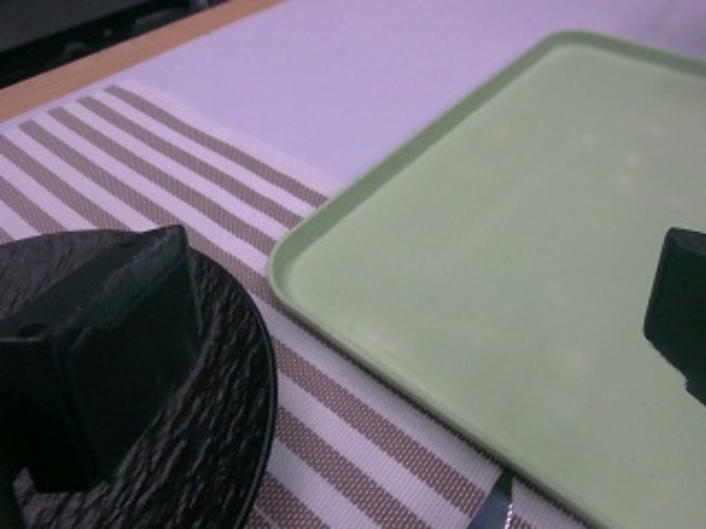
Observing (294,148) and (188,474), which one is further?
(294,148)

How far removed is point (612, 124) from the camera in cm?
33.2

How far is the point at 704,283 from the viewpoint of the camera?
7.3 centimetres

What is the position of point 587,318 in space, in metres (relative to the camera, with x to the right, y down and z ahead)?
(0.113, 0.026, 0.222)

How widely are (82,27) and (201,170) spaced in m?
1.75

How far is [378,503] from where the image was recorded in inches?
7.01

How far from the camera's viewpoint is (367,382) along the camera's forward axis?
0.21 meters

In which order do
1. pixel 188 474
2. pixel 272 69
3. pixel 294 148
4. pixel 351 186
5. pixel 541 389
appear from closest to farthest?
pixel 188 474, pixel 541 389, pixel 351 186, pixel 294 148, pixel 272 69

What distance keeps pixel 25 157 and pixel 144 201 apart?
0.11 meters

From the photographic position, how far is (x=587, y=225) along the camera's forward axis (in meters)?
0.26

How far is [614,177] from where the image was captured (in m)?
0.29

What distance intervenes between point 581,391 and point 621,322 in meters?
0.05

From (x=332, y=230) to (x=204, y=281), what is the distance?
0.248 feet

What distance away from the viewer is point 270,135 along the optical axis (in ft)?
1.14

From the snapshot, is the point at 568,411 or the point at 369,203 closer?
the point at 568,411

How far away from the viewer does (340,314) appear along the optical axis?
23.2 cm

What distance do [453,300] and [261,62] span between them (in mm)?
305

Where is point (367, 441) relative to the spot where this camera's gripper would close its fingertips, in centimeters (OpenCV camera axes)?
(-0.7, 7.7, 8.7)

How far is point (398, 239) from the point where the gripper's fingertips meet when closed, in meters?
0.16

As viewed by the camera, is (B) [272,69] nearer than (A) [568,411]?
No

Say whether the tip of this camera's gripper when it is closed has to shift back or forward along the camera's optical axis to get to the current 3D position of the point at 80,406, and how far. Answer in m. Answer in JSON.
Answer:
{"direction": "back", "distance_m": 0.046}

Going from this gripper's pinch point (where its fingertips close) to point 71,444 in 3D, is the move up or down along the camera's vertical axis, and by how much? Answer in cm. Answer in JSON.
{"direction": "down", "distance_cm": 2.7}

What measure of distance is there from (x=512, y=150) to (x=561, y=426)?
0.19 m

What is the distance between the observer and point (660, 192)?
28.0cm

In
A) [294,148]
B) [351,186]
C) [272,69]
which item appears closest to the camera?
[351,186]

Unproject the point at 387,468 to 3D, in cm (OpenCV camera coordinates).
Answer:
(1.4, 8.0, 18.7)

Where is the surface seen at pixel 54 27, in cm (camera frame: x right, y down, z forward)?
(-95.9, -76.5, 160.9)
